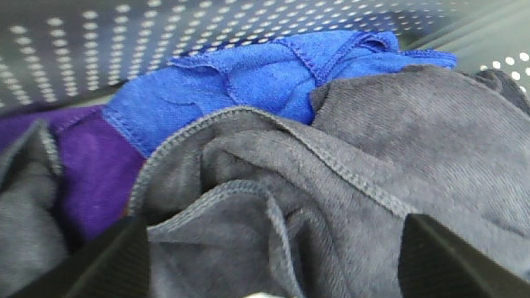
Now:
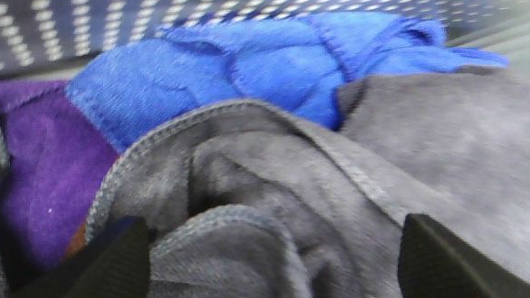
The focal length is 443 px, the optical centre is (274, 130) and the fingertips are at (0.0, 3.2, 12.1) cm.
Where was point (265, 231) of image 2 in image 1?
[257, 196]
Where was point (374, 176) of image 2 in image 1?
[336, 154]
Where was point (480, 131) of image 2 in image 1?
[415, 115]
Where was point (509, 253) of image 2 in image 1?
[440, 202]
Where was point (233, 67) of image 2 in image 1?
[228, 84]
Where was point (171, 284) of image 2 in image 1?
[193, 245]
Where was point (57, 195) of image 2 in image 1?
[100, 195]
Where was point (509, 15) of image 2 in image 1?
[449, 21]
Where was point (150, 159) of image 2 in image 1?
[170, 158]
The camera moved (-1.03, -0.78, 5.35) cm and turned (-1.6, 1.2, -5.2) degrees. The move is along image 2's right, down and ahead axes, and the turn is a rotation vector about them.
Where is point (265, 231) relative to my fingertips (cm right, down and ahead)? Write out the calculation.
Same point in image 1: (257, 196)
Lens distortion: small
Without the rotation = (257, 196) rotated by (1.6, -1.2, 5.2) degrees = (242, 181)
Shift in y = 181 - 231 = -50 px
Pixels from centre = 181 - 130 = 51 px
Depth = (focal length · move down - pixels from centre · move ahead) / shift = (443 · (-0.78) - 51 · 5.35) / (-50) = (-345.54 - 272.85) / (-50) = -618.39 / (-50) = 12.4 cm
Right of the camera = (x - centre x) · depth / focal length = (265 - 274) · 12.4 / 443 = -0.3 cm
Down from the camera = (y - centre y) · depth / focal length = (231 - 130) · 12.4 / 443 = 2.8 cm
From the fingertips = (right, down, depth) - fingertips = (-0.3, 2.8, 12.4) - (0.0, 3.2, 12.1) = (-0.3, -0.4, 0.3) cm
If I closed now, would that point be between the fingertips? yes
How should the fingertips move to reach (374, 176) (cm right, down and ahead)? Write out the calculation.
Same point in image 1: (336, 154)
Lens distortion: small
Without the rotation = (336, 154) rotated by (1.6, -1.2, 5.2) degrees = (325, 147)
Shift in x = 325 - 374 = -49 px
Pixels from centre = 325 - 274 = 51 px
Depth = (focal length · move right - pixels from centre · move ahead) / shift = (443 · (-1.03) - 51 · 5.35) / (-49) = (-456.29 - 272.85) / (-49) = -729.14 / (-49) = 14.9 cm
Right of the camera = (x - centre x) · depth / focal length = (374 - 274) · 14.9 / 443 = 3.4 cm
Down from the camera = (y - centre y) · depth / focal length = (176 - 130) · 14.9 / 443 = 1.5 cm
From the fingertips = (right, down, depth) - fingertips = (3.4, 1.5, 14.9) - (0.0, 3.2, 12.1) = (3.4, -1.7, 2.8) cm
If I closed now, would that point be between the fingertips? no
